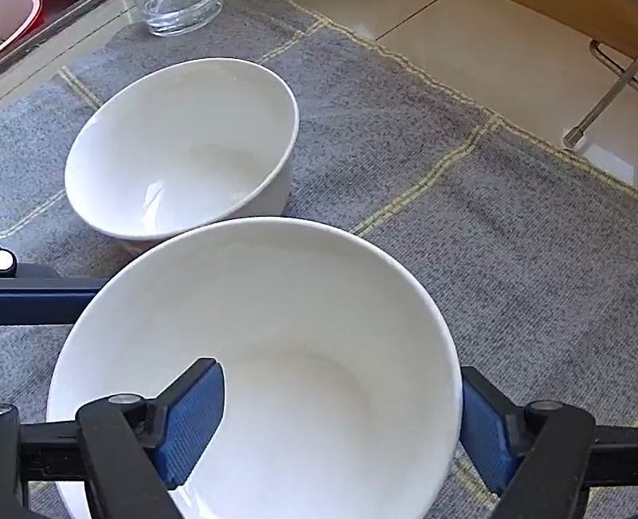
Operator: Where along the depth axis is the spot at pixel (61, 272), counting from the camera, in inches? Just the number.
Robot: 11.5
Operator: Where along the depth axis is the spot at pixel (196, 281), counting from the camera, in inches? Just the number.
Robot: 6.5
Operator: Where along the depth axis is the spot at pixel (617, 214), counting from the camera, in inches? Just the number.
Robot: 10.3
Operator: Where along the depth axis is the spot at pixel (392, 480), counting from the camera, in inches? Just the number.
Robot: 5.4
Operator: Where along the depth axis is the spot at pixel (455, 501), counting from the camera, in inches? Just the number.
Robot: 8.0
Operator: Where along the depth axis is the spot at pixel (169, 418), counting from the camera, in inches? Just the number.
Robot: 4.0
